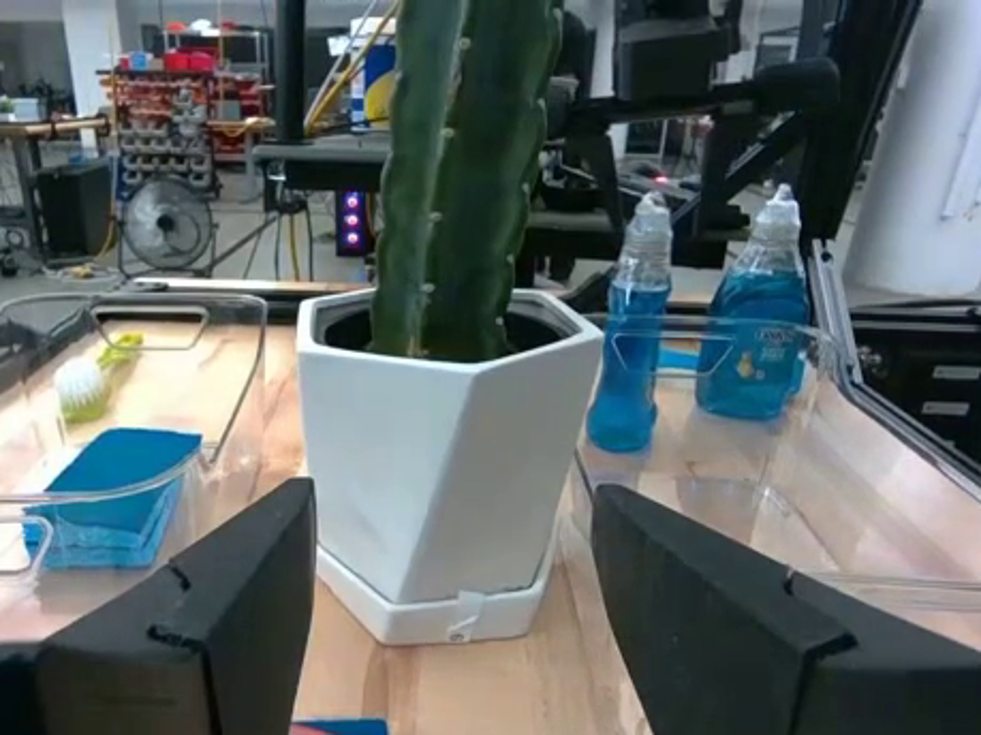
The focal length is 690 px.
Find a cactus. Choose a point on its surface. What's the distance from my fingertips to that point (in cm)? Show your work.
Where the fingertips would meet: pixel (463, 510), depth ≈ 11.0 cm
Cactus: pixel (475, 43), depth ≈ 24.6 cm
Ahead = object depth - fingertip depth = 24.6 - 11.0 = 13.6 cm
Right of the fingertips ≈ 1.7 cm
Down from the fingertips ≈ -14.3 cm
Distance = √(ahead² + right² + down²) = √(13.6² + 1.7² + (-14.3)²) = 19.8 cm
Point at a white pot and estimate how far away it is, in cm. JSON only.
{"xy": [439, 439], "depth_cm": 27.7}
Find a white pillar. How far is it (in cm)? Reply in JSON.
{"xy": [964, 103], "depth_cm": 308.1}
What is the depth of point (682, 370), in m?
0.597
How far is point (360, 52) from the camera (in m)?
1.123
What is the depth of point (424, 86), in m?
0.257
